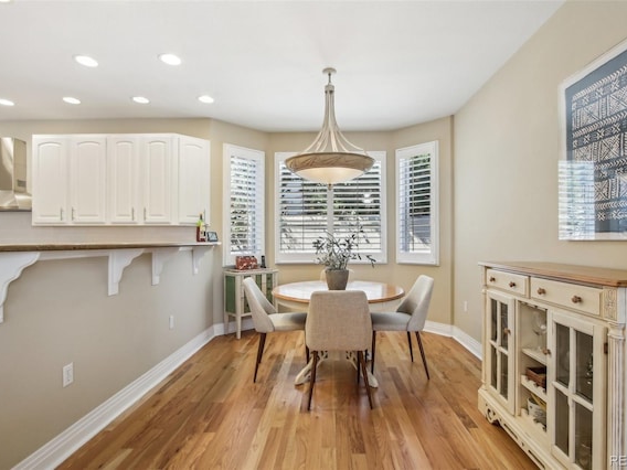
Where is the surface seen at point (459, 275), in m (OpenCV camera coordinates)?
(1.80, 0.49, 3.80)

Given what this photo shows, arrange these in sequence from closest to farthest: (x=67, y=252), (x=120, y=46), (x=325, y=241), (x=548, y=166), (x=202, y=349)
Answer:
(x=67, y=252) → (x=548, y=166) → (x=120, y=46) → (x=202, y=349) → (x=325, y=241)

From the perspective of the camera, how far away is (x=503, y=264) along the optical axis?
1.96m

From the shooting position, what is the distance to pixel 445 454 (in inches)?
70.2

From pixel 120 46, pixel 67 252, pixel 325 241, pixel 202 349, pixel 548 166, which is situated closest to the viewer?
pixel 67 252

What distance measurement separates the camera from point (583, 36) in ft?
6.07

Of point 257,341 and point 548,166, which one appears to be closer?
point 548,166

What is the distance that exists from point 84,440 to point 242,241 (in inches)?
108

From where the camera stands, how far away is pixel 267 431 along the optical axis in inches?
80.5

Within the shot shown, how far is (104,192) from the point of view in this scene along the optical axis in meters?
3.89

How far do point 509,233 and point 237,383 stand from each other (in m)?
2.69

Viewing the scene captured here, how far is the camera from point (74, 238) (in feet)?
13.7

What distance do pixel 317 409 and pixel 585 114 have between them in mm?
2563

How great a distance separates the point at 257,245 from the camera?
15.0ft

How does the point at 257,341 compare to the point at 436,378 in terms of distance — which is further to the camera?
the point at 257,341

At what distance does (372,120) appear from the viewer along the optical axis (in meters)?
4.18

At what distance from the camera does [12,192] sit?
409cm

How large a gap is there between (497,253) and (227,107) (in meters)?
3.35

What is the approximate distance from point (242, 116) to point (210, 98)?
0.56 metres

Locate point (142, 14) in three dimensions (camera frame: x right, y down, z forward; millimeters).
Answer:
(-1177, -1528, 2255)

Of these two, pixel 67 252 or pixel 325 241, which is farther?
pixel 325 241

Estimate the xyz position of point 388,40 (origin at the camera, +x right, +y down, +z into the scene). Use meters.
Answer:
(0.58, -1.52, 2.45)

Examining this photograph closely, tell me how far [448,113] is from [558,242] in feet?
7.88
